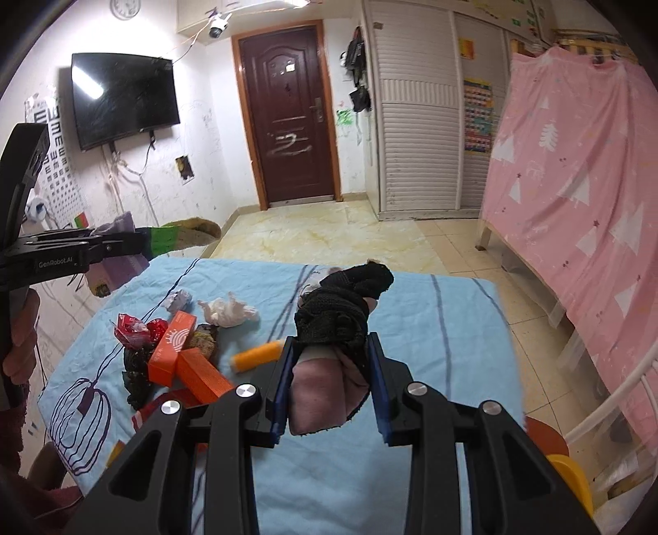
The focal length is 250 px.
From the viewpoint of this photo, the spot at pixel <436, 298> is 26.8 centimeters away.
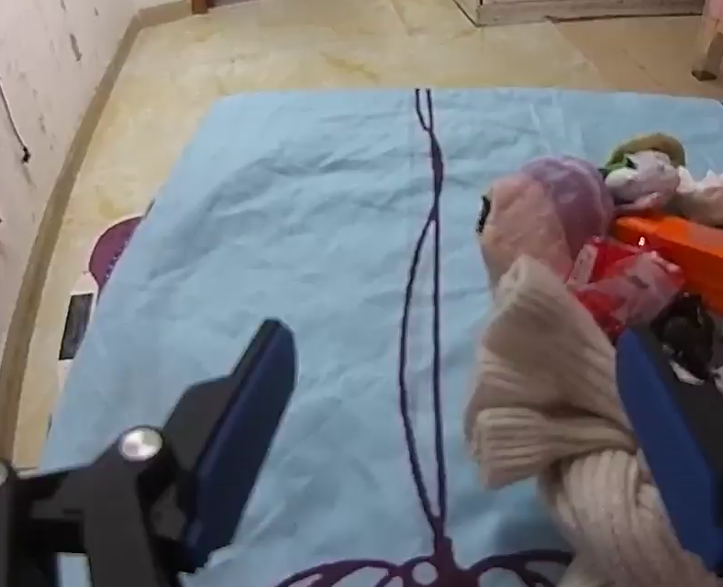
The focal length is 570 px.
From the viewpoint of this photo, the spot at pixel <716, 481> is 6.6 centimeters away.
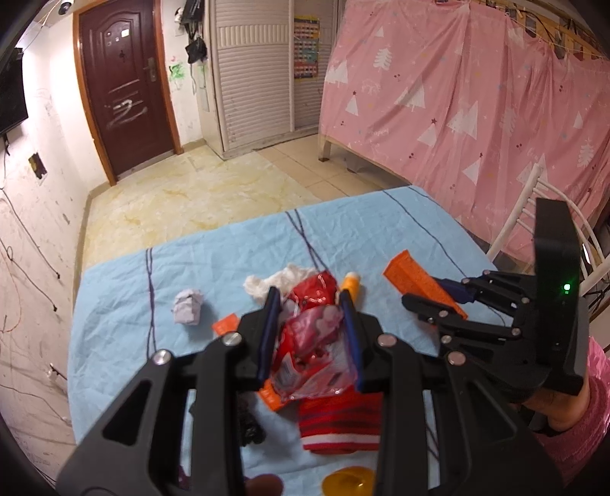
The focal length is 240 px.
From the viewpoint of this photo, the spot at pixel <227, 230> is 29.8 centimeters away.
